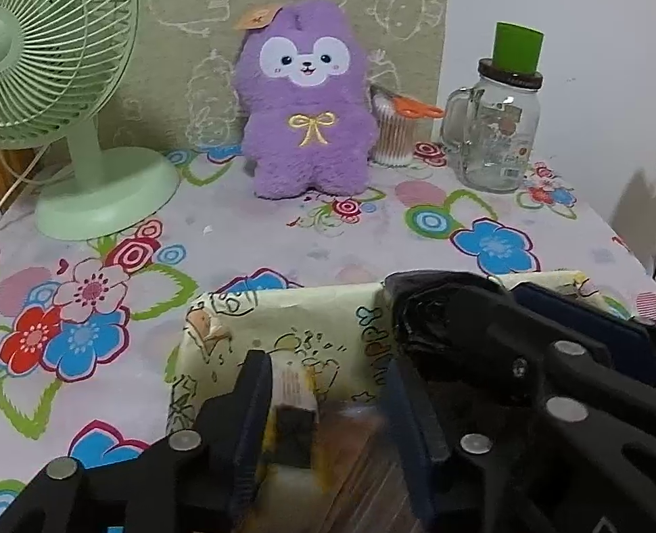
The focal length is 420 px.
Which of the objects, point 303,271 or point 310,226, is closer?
point 303,271

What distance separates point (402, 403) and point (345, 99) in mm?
346

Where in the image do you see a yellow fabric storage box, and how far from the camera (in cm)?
[294, 325], 17.8 cm

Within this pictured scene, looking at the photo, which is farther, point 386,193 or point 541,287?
point 386,193

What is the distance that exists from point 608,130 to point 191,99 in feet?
2.148

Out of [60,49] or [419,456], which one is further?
[60,49]

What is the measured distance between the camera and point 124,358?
25.5cm

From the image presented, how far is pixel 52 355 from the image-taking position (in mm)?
249

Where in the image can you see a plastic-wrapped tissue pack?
[322, 514]

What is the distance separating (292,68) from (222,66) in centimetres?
12.6

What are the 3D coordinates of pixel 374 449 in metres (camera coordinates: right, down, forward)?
(0.023, 0.092, 0.194)

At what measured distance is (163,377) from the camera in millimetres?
246

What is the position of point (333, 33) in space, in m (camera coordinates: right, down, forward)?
(0.006, -0.244, 0.389)

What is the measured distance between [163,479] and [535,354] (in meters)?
0.082

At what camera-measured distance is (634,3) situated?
413 millimetres

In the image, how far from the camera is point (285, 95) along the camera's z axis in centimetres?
37.3

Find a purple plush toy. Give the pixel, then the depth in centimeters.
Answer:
(303, 108), 37.3 centimeters

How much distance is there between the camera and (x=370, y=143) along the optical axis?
414 millimetres

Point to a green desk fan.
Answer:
(30, 54)

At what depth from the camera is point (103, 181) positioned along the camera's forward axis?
386 mm

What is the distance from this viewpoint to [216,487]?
7.1 centimetres

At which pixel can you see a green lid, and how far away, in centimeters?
(519, 50), 34.5 centimeters
